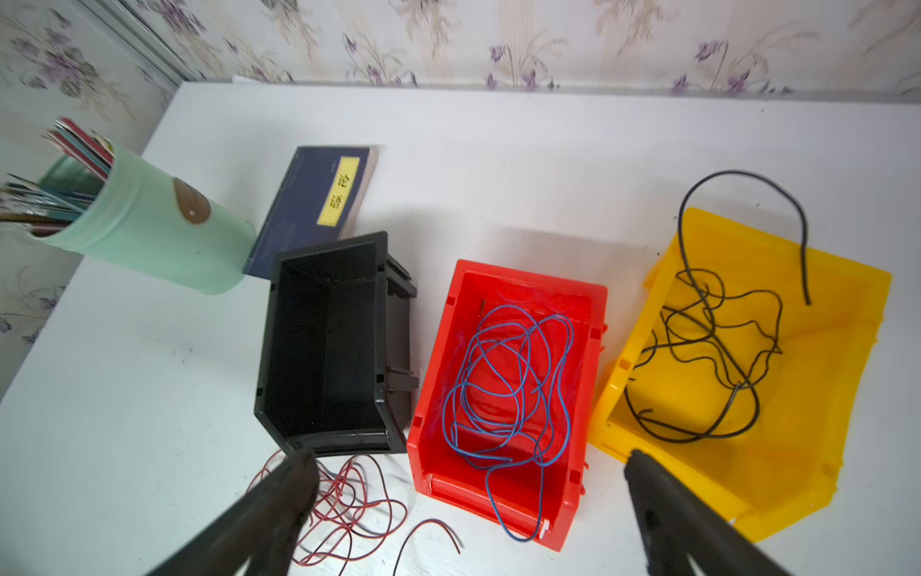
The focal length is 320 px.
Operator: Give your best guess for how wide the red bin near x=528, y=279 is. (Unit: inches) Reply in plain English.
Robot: The width across the red bin near x=528, y=279 works out to 5 in.
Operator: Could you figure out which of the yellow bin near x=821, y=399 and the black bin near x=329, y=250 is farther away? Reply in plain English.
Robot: Between the yellow bin near x=821, y=399 and the black bin near x=329, y=250, the more distant from the lens is the black bin.
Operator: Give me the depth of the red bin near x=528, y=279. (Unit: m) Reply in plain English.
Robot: The estimated depth of the red bin near x=528, y=279 from the camera is 0.25 m.
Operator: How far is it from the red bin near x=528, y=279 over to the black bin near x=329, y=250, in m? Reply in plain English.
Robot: The 3D distance between the red bin near x=528, y=279 and the black bin near x=329, y=250 comes to 0.19 m.
